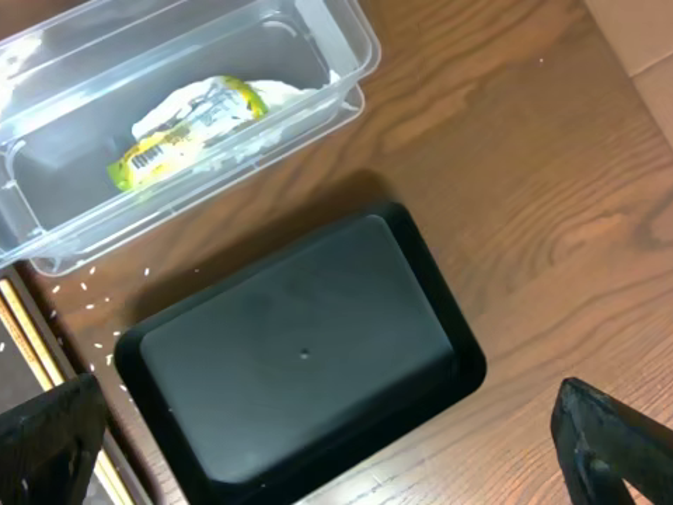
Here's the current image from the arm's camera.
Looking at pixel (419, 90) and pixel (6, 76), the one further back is pixel (419, 90).
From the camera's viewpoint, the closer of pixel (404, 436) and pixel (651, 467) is pixel (651, 467).
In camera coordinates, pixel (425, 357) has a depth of 42.5 centimetres.
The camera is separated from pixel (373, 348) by 41.7 centimetres.
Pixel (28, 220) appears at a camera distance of 37.6 centimetres.
